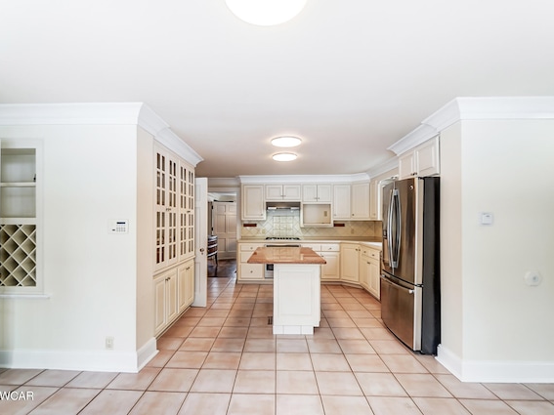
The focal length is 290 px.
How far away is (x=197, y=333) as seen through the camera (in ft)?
11.1

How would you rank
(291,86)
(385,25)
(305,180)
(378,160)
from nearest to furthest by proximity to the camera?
1. (385,25)
2. (291,86)
3. (378,160)
4. (305,180)

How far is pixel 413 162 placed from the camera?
338cm

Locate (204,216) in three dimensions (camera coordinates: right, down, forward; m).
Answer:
(-1.15, 0.14, 4.57)

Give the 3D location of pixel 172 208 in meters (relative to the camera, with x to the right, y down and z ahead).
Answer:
(-1.28, 0.01, 3.50)

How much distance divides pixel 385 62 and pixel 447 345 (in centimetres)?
253

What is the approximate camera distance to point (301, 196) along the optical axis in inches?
250

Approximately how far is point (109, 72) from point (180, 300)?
110 inches

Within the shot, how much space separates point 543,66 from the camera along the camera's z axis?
1894 millimetres

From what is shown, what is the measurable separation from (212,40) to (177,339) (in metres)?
2.99

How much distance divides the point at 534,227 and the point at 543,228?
2.9 inches

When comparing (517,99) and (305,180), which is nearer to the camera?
(517,99)

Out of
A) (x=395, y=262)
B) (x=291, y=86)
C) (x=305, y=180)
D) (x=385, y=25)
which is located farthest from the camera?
(x=305, y=180)

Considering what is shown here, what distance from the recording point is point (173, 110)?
2587mm

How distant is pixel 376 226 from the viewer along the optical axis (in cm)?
639

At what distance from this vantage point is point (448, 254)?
8.82ft

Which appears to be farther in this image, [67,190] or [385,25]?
[67,190]

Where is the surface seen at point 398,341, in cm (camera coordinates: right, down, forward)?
(134, 148, 322)

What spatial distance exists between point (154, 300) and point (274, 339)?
138 cm

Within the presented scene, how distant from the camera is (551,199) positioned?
97.7 inches

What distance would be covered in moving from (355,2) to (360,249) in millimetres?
4900

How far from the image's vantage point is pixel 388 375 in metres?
2.52

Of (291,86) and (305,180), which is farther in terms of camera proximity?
(305,180)
